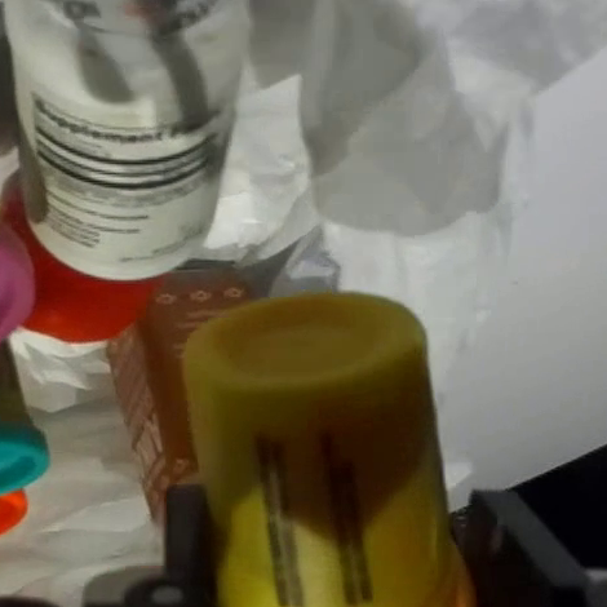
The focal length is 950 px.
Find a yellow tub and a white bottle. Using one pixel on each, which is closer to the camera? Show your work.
Yellow tub: at (320, 488), depth ≈ 13.9 cm
White bottle: at (129, 114), depth ≈ 17.3 cm
Compare the depths: 13.9 < 17.3
Answer: yellow tub
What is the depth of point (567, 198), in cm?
35.4
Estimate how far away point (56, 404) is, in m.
0.35
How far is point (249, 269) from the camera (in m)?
0.31
